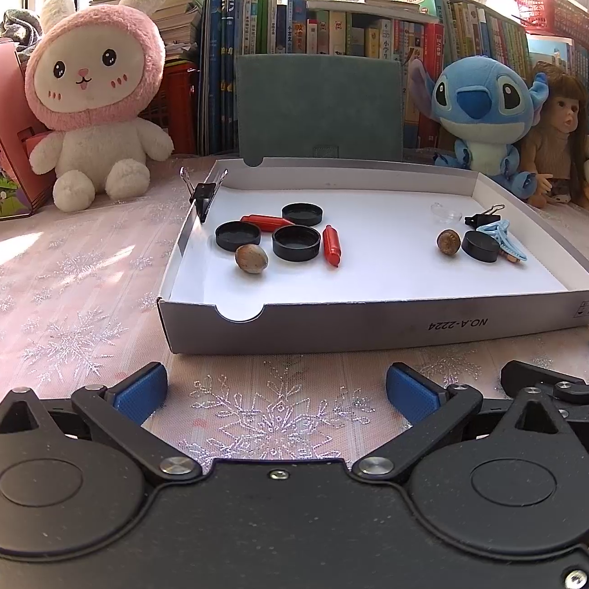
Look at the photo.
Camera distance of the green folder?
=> ~0.373 meters
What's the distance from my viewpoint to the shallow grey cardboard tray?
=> ~0.151 meters
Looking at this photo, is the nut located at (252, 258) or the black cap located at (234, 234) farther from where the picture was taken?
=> the black cap
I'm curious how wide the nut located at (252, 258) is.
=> ~0.021 meters
